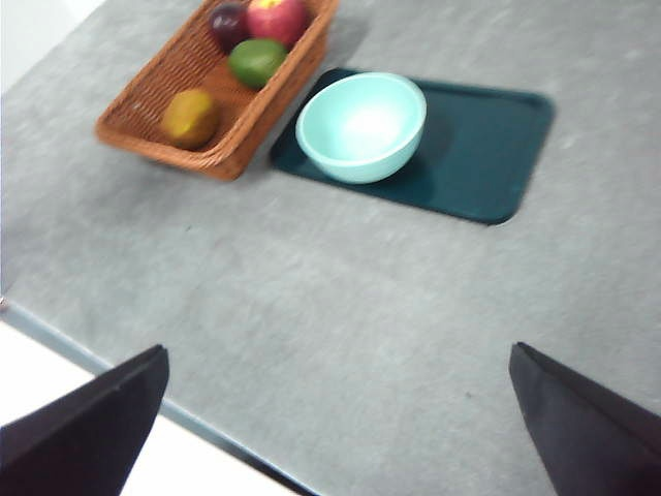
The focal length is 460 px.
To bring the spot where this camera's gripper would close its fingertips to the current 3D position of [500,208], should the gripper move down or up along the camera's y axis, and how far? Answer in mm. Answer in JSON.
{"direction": "up", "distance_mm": 63}

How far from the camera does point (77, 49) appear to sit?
29.42 inches

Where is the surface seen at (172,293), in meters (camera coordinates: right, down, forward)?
(-0.160, 0.046, 0.450)

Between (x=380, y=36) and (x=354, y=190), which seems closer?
(x=354, y=190)

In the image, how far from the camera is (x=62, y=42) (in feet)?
2.536

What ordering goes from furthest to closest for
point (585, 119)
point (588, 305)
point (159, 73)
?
point (159, 73)
point (585, 119)
point (588, 305)

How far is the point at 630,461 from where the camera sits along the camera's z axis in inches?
3.10

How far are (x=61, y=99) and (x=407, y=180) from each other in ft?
1.776

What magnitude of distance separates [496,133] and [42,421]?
45.0 cm

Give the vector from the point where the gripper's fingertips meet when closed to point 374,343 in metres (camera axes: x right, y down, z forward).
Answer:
(0.028, 0.049, 0.254)

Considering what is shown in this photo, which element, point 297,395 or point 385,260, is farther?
point 385,260

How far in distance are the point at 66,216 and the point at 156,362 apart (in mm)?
509

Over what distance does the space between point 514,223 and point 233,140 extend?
275 mm

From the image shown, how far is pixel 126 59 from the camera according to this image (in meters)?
0.696

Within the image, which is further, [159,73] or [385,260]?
[159,73]

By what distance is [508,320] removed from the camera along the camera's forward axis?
36.2 cm

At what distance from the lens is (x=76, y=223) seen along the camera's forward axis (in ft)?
1.752

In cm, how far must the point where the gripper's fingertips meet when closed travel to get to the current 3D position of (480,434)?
24.6

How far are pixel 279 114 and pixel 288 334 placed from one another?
0.271 meters

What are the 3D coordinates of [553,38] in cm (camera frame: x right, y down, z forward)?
(23.4, -22.8, 51.2)

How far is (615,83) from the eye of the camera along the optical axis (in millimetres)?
460

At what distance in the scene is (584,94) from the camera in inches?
18.17

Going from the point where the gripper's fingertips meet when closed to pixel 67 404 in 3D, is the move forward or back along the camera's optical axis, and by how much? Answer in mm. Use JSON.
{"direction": "back", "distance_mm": 33}

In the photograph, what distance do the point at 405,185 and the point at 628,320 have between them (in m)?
0.215

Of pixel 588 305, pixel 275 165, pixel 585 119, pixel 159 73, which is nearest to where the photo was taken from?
pixel 588 305

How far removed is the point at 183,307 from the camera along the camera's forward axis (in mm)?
439

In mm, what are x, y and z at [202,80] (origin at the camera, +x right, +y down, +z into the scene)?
(-175, -215, 603)
